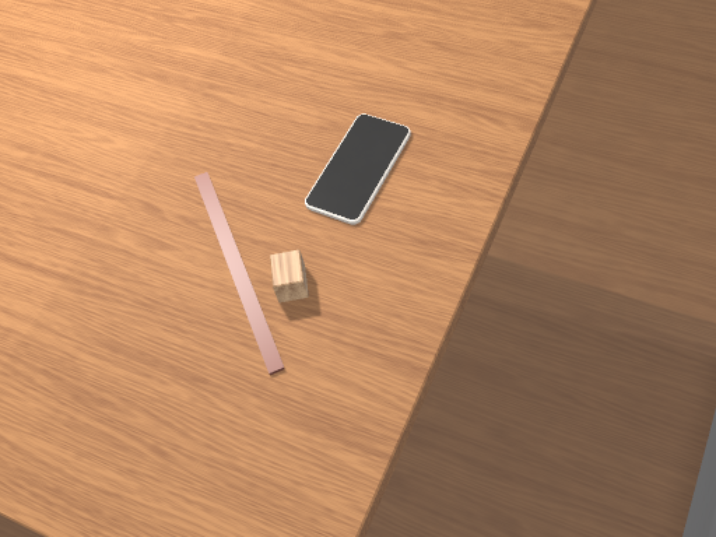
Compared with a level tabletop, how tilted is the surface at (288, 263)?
about 0°
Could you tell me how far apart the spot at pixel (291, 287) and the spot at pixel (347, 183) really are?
about 16.1 cm
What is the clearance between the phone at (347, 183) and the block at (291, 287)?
about 6.9 cm
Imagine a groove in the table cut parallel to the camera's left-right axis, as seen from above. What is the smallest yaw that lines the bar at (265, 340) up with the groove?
about 68°
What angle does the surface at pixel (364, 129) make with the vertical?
about 90°
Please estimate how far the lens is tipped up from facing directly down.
about 33°
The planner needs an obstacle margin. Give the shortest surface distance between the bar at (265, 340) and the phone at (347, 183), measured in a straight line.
about 9.2 cm
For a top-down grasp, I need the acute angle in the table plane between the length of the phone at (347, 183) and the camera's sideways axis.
about 63°
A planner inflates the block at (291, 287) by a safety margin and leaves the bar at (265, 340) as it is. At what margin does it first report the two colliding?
about 2.0 cm
